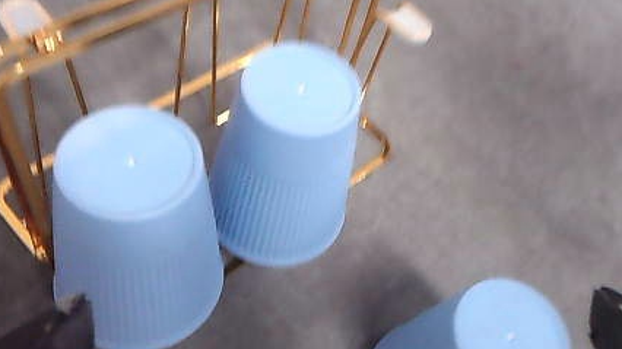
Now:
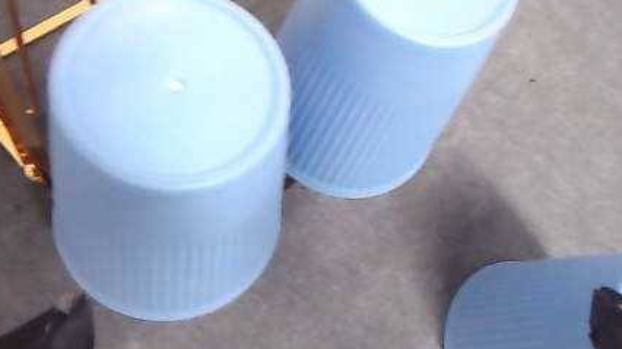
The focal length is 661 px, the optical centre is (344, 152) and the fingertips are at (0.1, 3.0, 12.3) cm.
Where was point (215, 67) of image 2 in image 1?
[156, 149]
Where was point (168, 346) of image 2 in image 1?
out of view
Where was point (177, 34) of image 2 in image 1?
[134, 131]
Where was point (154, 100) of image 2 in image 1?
[116, 167]
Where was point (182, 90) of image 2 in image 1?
[134, 161]
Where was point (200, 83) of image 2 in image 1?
[146, 157]
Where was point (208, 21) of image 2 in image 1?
[153, 122]
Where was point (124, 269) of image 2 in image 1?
[100, 301]
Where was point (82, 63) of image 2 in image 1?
[73, 147]
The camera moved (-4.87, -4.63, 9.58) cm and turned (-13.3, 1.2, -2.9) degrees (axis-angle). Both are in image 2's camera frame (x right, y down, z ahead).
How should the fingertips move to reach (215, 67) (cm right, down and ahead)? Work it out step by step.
Same point in image 1: (156, 149)
Lens distortion: small
Corrected for the turn = (156, 149) rotated by (13.3, -1.2, 2.9) degrees = (139, -18)
Disparity in y = -18 - 67 = -85 px
Pixels from centre = -18 - 152 = -170 px
Depth = (focal length × move down - pixels from centre × move ahead) / disparity = (661 × (-4.63) - (-170) × 9.58) / (-85) = (-3060.43 - (-1628.6)) / (-85) = -1431.83 / (-85) = 16.8 cm
Right of the camera = (x - centre x) × depth / focal length = (215 - 344) × 16.8 / 661 = -3.3 cm
Down from the camera = (y - centre y) × depth / focal length = (67 - 152) × 16.8 / 661 = -2.2 cm
Offset = (right, down, depth) - fingertips = (-3.3, -2.2, 16.8) - (0.1, 3.0, 12.3) = (-3.4, -5.2, 4.5) cm
Is that point where the fingertips would close? no
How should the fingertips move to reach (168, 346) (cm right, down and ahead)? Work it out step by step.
Same point in image 1: out of view, so can't triangulate
Estimated depth ≈ 28.2 cm
Right of the camera = (x - centre x) × depth / focal length = (168 - 344) × 28.2 / 661 = -7.5 cm
Down from the camera = (y - centre y) × depth / focal length = (346 - 152) × 28.2 / 661 = 8.3 cm
Offset = (right, down, depth) - fingertips = (-7.5, 8.3, 28.2) - (0.1, 3.0, 12.3) = (-7.6, 5.3, 15.9) cm
Is that point where the fingertips would close? no
